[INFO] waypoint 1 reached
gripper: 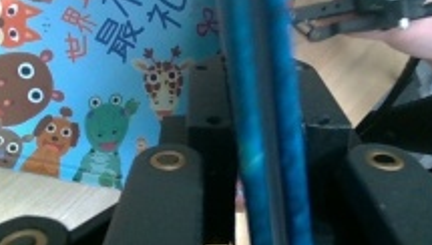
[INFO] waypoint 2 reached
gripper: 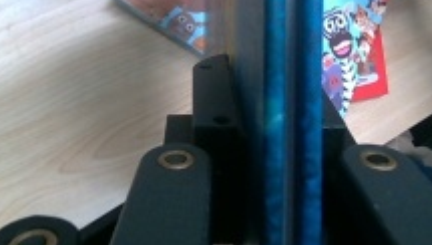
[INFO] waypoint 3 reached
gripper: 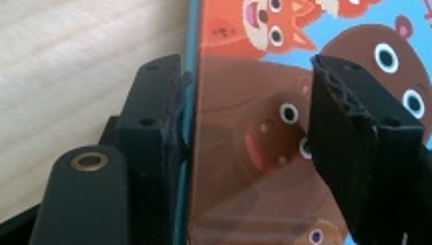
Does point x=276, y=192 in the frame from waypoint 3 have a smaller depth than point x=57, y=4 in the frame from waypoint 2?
yep
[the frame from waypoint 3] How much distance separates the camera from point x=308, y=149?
approx. 10.8 cm
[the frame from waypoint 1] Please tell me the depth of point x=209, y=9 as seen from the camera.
approx. 32.9 cm
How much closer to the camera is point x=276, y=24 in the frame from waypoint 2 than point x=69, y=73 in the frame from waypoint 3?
3.9 cm
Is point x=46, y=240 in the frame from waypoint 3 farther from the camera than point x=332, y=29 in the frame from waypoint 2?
nope
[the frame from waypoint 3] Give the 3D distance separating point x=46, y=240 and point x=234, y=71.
approx. 6.1 cm
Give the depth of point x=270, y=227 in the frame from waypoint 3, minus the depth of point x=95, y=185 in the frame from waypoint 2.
-25.6 cm
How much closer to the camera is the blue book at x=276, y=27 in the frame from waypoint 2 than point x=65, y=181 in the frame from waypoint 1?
22.9 cm
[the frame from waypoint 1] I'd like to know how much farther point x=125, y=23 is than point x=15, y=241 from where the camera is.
approx. 23.0 cm
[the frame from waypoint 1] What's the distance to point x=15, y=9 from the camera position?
approx. 25.0 cm
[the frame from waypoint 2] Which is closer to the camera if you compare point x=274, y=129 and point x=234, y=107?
point x=274, y=129
